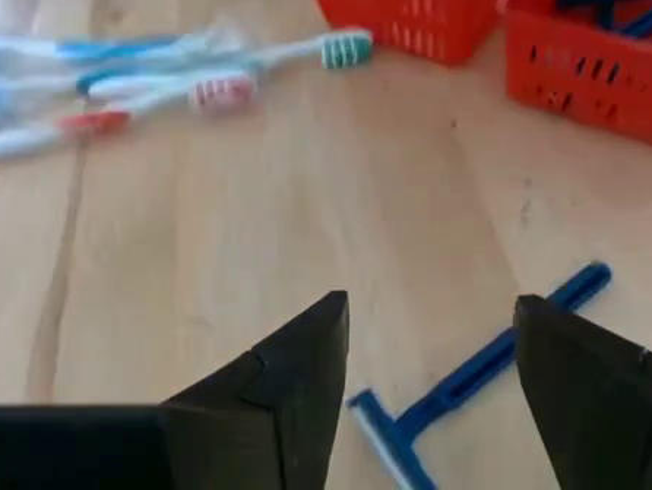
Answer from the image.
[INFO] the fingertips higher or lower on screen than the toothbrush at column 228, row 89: Lower
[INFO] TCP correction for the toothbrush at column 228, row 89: Left by 93 mm and up by 36 mm
